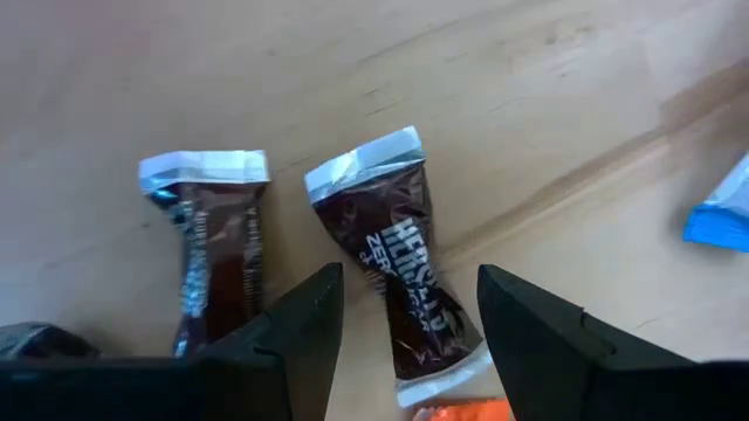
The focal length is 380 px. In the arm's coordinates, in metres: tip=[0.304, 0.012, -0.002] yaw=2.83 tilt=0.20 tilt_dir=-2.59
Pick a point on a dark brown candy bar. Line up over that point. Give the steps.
Dark brown candy bar: pixel (403, 275)
Going straight down, the gripper lands at: (412, 280)
Gap right in the picture ≈ -0.005 m
Gap up in the picture ≈ 0.006 m
Picture right, in the arm's axes = (cos(yaw), sin(yaw)) = (cos(2.83), sin(2.83)) = (-0.952, 0.307)
Picture up, in the arm's axes = (-sin(yaw), cos(yaw)) = (-0.307, -0.952)
Move = gap right × picture right + gap up × picture up = -0.005 × (-0.952, 0.307) + 0.006 × (-0.307, -0.952) = (0.003, -0.007) m
New position = tip + move = (0.304, 0.012) + (0.003, -0.007) = (0.307, 0.005) m
Length of the move = √(0.003² + (-0.007)²) = 0.008 m
Lined up already (within 0.02 m)? 0.008 < 0.02, so yes
